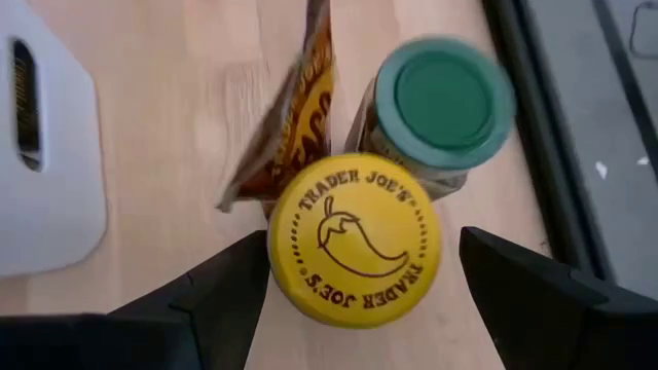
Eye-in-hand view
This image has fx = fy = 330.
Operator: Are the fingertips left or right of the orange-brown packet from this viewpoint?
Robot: right
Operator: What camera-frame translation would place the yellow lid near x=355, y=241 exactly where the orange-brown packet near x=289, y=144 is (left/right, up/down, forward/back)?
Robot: 1 inch left, 1 inch up, 0 inches forward
